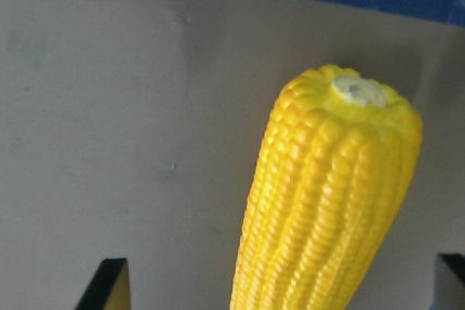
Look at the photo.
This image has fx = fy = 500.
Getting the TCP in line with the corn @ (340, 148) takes 0.018 m right and 0.040 m up.
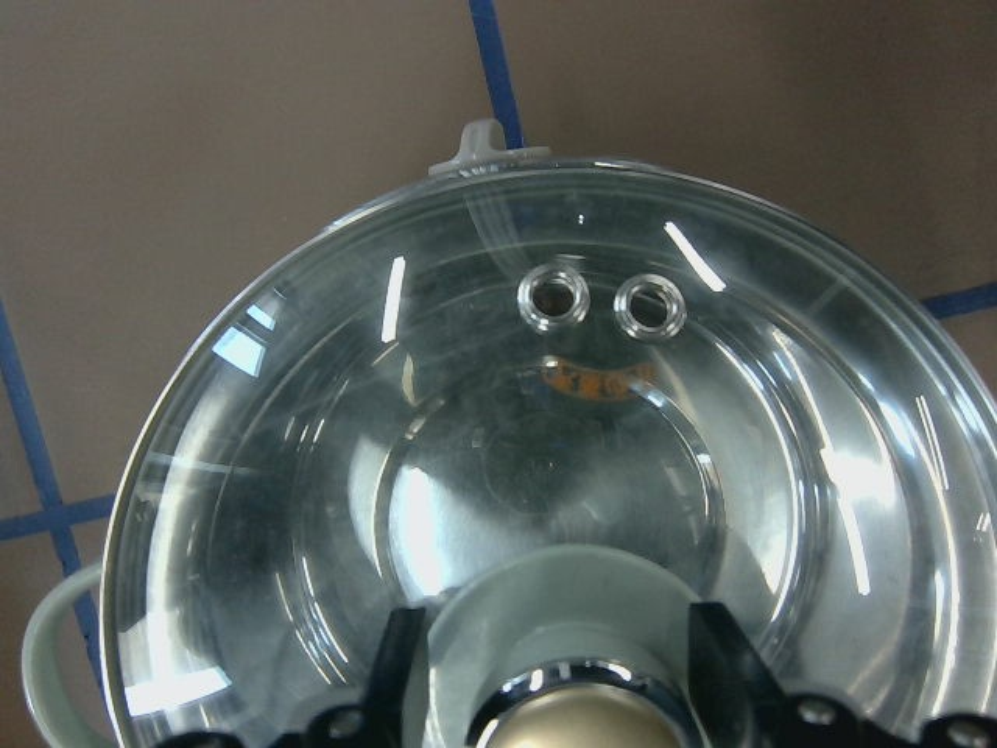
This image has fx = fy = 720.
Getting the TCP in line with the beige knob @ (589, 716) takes 0.004 m right and 0.001 m down.
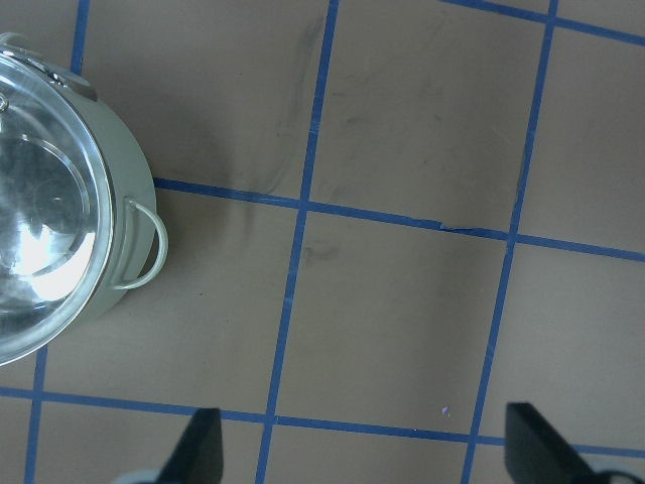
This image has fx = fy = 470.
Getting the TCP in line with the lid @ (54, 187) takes 0.246 m left and 0.083 m up.
